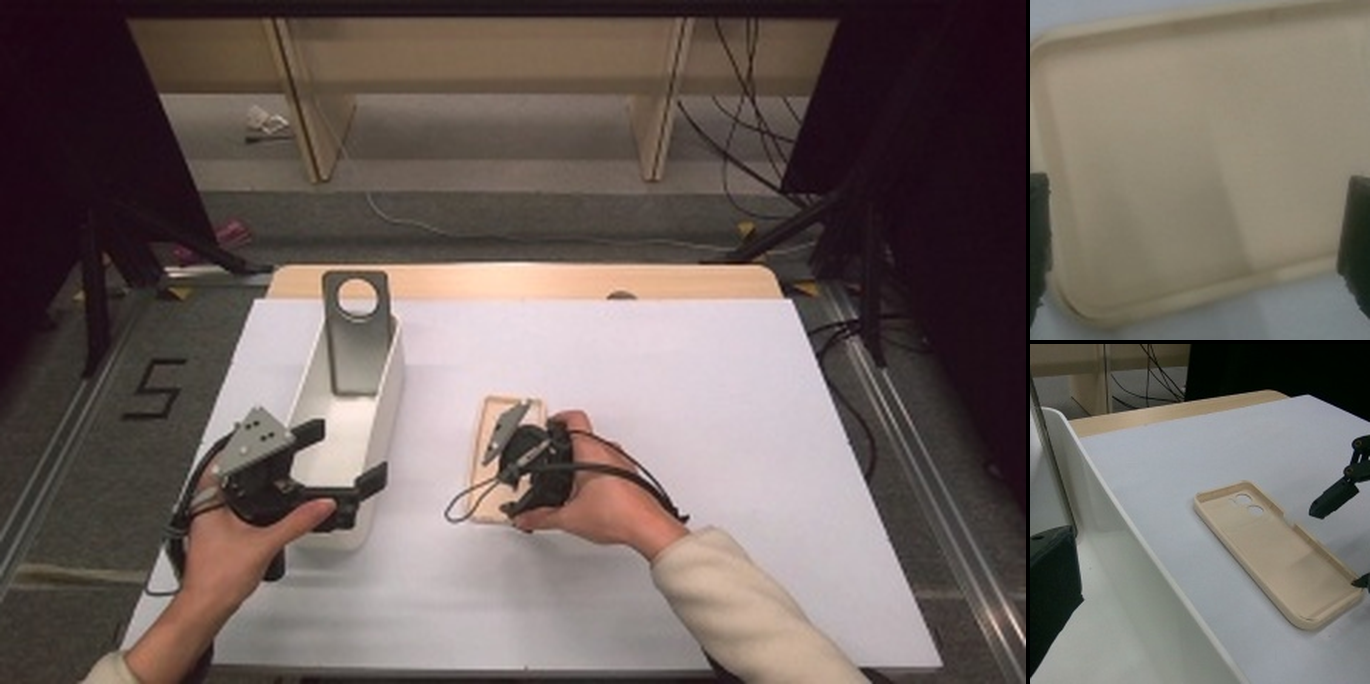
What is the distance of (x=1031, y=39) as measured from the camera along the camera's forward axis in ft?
0.428

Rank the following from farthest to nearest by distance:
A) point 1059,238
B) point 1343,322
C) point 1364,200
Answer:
1. point 1343,322
2. point 1059,238
3. point 1364,200

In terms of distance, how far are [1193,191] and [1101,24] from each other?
5.6 cm

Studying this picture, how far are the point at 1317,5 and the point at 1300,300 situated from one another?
0.096 m

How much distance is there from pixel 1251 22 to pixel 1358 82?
41 mm

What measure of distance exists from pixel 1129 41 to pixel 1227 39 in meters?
0.031

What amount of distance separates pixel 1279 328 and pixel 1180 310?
0.031 m

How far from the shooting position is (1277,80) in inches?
5.95

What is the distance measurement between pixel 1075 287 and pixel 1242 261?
50 millimetres

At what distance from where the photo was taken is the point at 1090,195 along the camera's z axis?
0.131 m

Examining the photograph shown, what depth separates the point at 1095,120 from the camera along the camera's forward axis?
13.3cm

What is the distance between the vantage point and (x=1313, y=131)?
6.01 inches

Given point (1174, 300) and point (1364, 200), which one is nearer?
point (1364, 200)

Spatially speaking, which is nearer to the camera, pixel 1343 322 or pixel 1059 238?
pixel 1059 238

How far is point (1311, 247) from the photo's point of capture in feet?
0.486

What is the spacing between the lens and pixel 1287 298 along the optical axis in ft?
0.472

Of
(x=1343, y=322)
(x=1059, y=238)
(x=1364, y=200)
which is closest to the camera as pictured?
(x=1364, y=200)

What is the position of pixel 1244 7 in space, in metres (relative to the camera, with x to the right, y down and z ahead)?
(0.014, -0.051, 0.149)

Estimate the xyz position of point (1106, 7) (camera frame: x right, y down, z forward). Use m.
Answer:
(-0.029, -0.049, 0.138)

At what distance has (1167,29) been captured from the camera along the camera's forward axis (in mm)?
143

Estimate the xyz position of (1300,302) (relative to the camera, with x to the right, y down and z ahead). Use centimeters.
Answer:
(3.0, 4.0, 14.5)

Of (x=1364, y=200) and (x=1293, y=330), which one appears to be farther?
(x=1293, y=330)

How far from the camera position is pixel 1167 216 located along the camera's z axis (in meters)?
0.136
